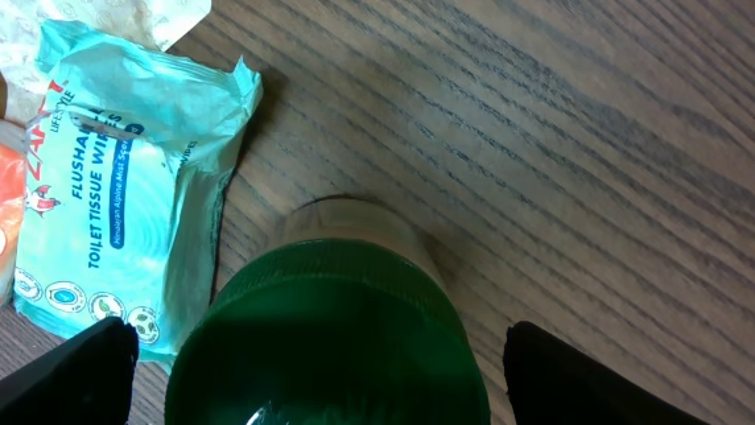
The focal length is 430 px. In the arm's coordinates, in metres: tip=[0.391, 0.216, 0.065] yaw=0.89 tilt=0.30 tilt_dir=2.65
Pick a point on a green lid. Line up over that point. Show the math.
Green lid: at (328, 341)
Going straight down, the gripper lands at: (328, 342)
Gap right in the picture ≈ 0.001 m
Gap up in the picture ≈ 0.007 m
Picture right, in the arm's axes = (cos(yaw), sin(yaw)) = (cos(0.89), sin(0.89)) = (0.629, 0.777)
Picture up, in the arm's axes = (-sin(yaw), cos(yaw)) = (-0.777, 0.629)
Move = gap right × picture right + gap up × picture up = 0.001 × (0.629, 0.777) + 0.007 × (-0.777, 0.629) = (-0.005, 0.005) m
Goal = tip + move = (0.391, 0.216) + (-0.005, 0.005) = (0.386, 0.221) m
Length of the move = √((-0.005)² + 0.005²) = 0.007 m
Lined up before moving (within 0.02 m)? 0.007 < 0.02, so yes
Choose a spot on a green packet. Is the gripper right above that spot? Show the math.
Green packet: at (137, 127)
Going straight down, the gripper lands at: (328, 342)
Gap right in the picture ≈ -0.060 m
Gap up in the picture ≈ 0.048 m
Picture right, in the arm's axes = (cos(yaw), sin(yaw)) = (cos(0.89), sin(0.89)) = (0.629, 0.777)
Picture up, in the arm's axes = (-sin(yaw), cos(yaw)) = (-0.777, 0.629)
Move = gap right × picture right + gap up × picture up = -0.060 × (0.629, 0.777) + 0.048 × (-0.777, 0.629) = (-0.075, -0.016) m
Goal = tip + move = (0.391, 0.216) + (-0.075, -0.016) = (0.316, 0.200) m
Length of the move = √((-0.075)² + (-0.016)²) = 0.077 m
Lined up (within 0.02 m)? 0.077 ≥ 0.02, so no
